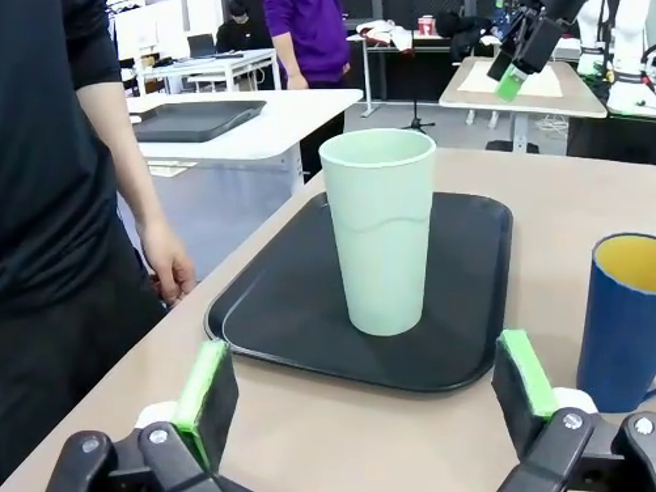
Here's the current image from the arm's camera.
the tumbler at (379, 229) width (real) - 7.3 centimetres
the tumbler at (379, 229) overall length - 17.5 centimetres
